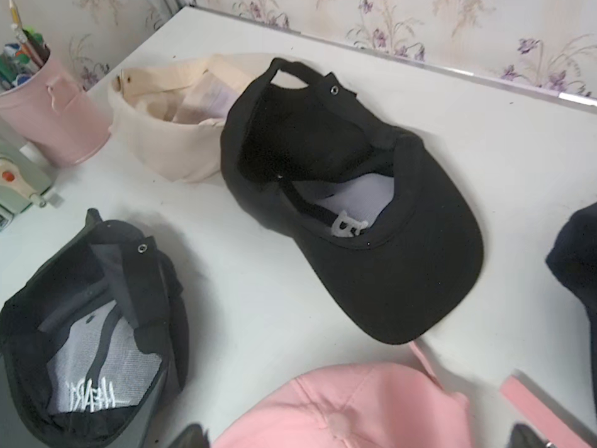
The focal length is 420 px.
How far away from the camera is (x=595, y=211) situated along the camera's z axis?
29.2cm

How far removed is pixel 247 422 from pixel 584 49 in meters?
0.479

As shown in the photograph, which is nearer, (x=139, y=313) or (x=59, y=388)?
(x=139, y=313)

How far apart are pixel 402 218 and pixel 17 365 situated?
36.6 centimetres

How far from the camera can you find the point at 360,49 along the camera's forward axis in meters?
0.597

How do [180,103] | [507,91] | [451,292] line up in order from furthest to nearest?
[180,103] → [507,91] → [451,292]

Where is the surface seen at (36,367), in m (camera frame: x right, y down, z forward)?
(-0.235, 0.121, 0.423)

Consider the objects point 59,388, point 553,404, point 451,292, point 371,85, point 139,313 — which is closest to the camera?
point 553,404

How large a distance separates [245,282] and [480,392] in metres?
0.230

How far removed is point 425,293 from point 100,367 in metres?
0.290

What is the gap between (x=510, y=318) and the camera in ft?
1.109

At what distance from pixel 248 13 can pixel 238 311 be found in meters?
0.506

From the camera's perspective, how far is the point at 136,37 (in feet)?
2.583

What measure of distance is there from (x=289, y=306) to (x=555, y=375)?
22.7 cm

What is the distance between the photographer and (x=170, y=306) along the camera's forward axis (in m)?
0.392

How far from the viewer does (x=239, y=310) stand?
0.414 meters

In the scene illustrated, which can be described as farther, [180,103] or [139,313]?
[180,103]

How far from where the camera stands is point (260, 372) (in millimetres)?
376

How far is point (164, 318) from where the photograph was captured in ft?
1.236

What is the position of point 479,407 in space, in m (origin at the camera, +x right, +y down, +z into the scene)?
(0.139, 0.129, 0.313)

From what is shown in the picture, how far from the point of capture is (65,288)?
0.446 metres

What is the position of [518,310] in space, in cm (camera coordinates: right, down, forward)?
(18.6, 6.8, 33.9)

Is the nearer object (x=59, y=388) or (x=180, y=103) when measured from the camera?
(x=59, y=388)
